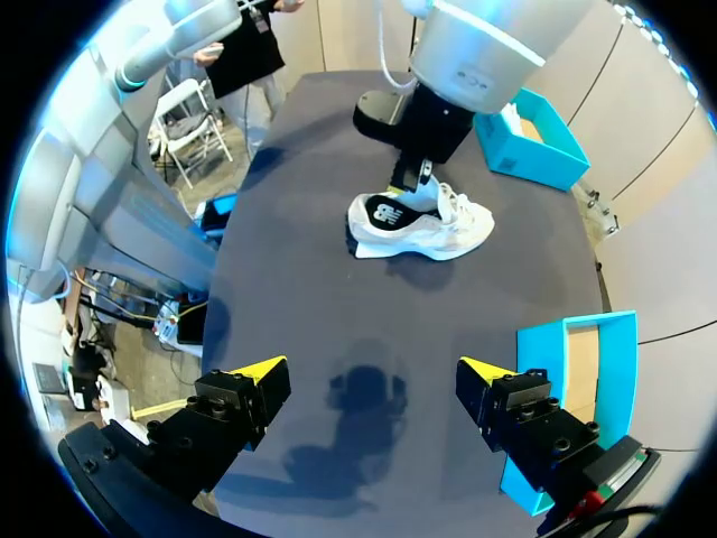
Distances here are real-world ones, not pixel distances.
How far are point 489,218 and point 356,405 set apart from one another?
0.425 m

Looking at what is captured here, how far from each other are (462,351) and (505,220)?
0.318 m

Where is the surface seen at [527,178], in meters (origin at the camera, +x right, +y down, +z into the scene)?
(0.429, -0.272, 0.520)

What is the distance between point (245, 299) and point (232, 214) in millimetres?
222

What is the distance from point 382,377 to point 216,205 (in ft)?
3.808

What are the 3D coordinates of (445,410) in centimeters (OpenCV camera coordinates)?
(12.8, 24.4, 36.1)

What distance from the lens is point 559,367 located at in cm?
25.9

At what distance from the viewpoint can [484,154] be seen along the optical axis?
54.5 centimetres

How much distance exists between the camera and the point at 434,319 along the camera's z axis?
0.413 m

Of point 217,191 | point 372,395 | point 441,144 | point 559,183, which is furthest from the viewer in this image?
point 217,191

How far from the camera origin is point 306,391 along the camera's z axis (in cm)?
37.1

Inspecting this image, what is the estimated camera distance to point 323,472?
319 millimetres

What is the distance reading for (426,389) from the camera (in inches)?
14.74

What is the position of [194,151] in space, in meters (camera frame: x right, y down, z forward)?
(-1.813, -1.247, 1.612)

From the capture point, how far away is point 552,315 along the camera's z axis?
0.411m

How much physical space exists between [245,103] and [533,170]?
108.1 cm

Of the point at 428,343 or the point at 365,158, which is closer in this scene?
the point at 428,343

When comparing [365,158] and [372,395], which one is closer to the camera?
[372,395]

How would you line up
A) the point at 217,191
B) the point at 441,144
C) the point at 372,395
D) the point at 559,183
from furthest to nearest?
the point at 217,191 → the point at 559,183 → the point at 372,395 → the point at 441,144

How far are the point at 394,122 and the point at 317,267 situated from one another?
308 mm

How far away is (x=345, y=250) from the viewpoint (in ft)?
1.487

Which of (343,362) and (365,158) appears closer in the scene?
(343,362)

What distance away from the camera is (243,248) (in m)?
0.454
